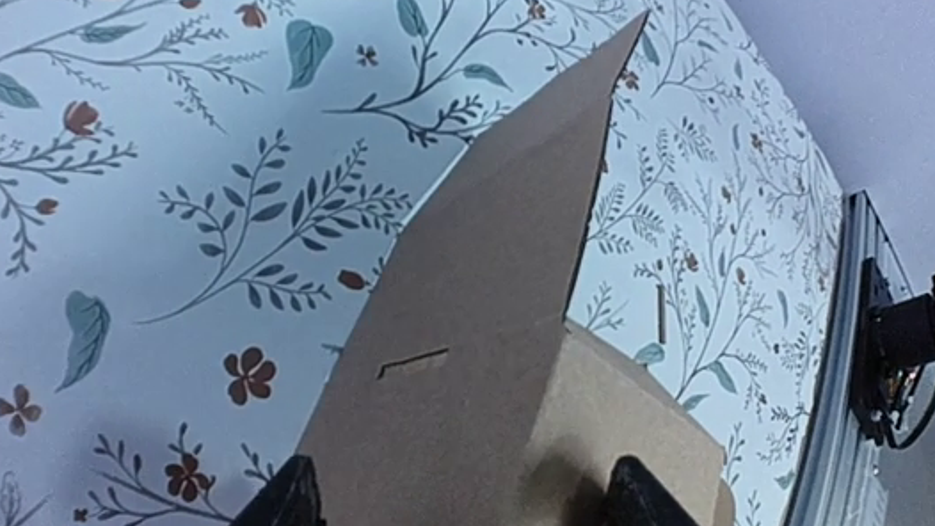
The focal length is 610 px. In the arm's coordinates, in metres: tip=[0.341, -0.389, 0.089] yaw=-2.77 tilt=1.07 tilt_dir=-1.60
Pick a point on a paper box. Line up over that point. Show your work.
Paper box: at (473, 422)
Where the gripper would land: (464, 490)
Offset right in the image ~ 0.003 m
Offset up in the image ~ 0.013 m
Image right, in the arm's axes = (cos(yaw), sin(yaw)) = (cos(-2.77), sin(-2.77)) = (-0.932, -0.363)
Image up, in the arm's axes = (-sin(yaw), cos(yaw)) = (0.363, -0.932)
Move = offset right * image right + offset up * image up = 0.003 * (-0.932, -0.363) + 0.013 * (0.363, -0.932) = (0.002, -0.013) m
New position = tip + move = (0.341, -0.389) + (0.002, -0.013) = (0.343, -0.402) m
Length of the move = sqrt(0.002**2 + (-0.013)**2) = 0.013 m
Lined up to begin with (within 0.02 m)? 0.013 < 0.02, so yes
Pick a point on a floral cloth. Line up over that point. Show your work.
Floral cloth: at (221, 0)
Where the gripper would land: (464, 490)
Offset right in the image ~ -0.050 m
Offset up in the image ~ 0.159 m
Image right, in the arm's axes = (cos(yaw), sin(yaw)) = (cos(-2.77), sin(-2.77)) = (-0.932, -0.363)
Image up, in the arm's axes = (-sin(yaw), cos(yaw)) = (0.363, -0.932)
Move = offset right * image right + offset up * image up = -0.050 * (-0.932, -0.363) + 0.159 * (0.363, -0.932) = (0.104, -0.130) m
New position = tip + move = (0.341, -0.389) + (0.104, -0.130) = (0.445, -0.519) m
Length of the move = sqrt(0.104**2 + (-0.130)**2) = 0.166 m
Lined up to begin with (within 0.02 m)? 0.166 >= 0.02, so no
